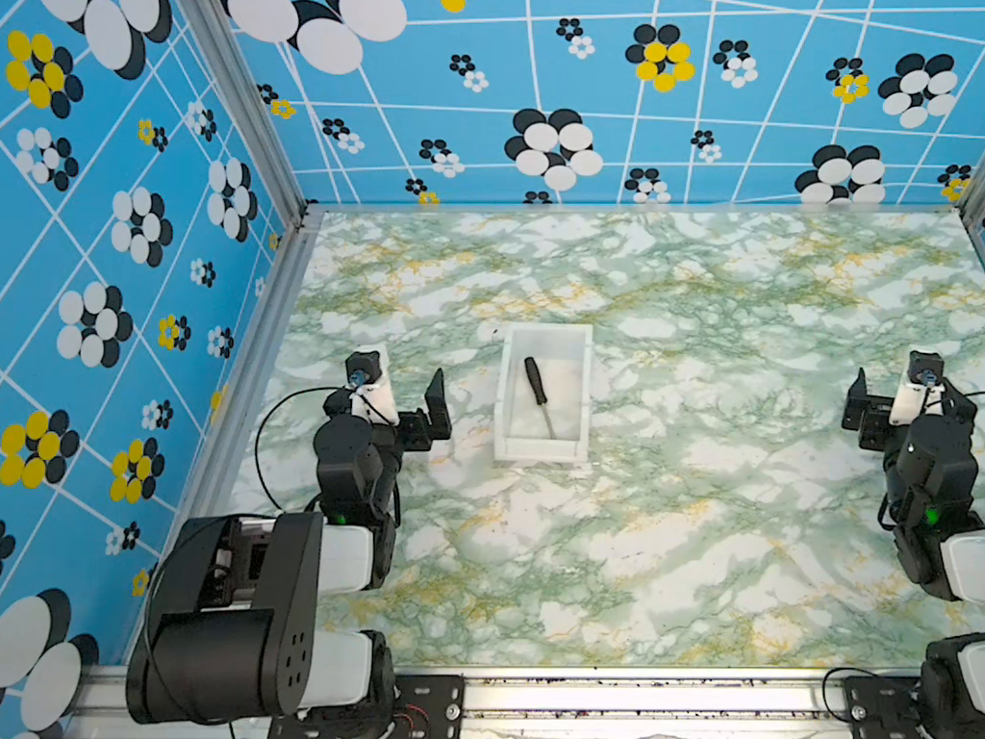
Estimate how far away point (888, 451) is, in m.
0.79
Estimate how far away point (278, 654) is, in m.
0.43
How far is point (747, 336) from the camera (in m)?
1.06
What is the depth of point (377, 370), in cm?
78.0
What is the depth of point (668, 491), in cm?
91.0
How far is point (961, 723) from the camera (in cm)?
66.8
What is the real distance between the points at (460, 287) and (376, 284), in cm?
13.6
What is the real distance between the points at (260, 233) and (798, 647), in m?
1.00
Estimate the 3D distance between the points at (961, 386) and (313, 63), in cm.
104.9
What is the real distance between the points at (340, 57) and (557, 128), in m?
0.34
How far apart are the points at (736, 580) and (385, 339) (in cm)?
59.0
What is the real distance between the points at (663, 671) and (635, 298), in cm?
51.4
